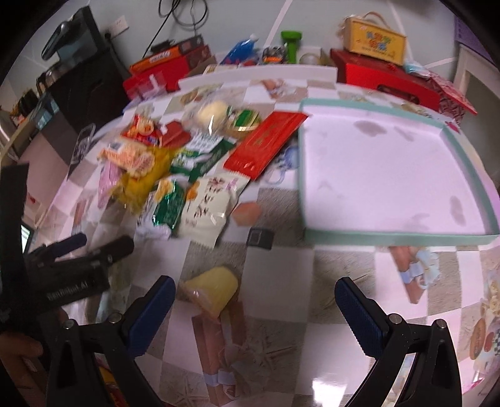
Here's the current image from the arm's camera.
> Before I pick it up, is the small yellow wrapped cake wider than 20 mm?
Yep
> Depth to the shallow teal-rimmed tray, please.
201 mm
